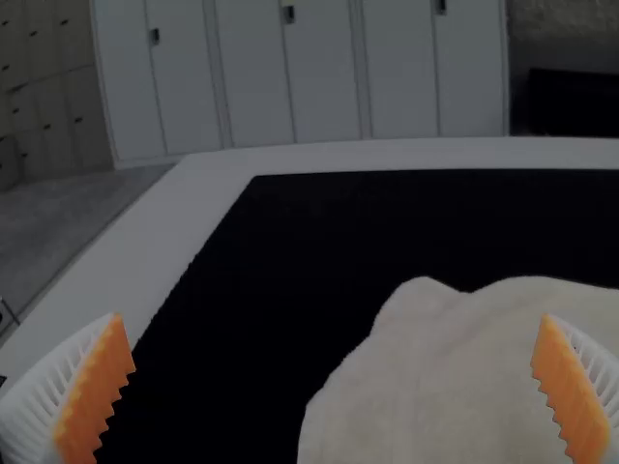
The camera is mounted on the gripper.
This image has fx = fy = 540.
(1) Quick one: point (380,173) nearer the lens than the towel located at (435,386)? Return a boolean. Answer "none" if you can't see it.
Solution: False
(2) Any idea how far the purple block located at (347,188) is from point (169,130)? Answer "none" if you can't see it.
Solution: none
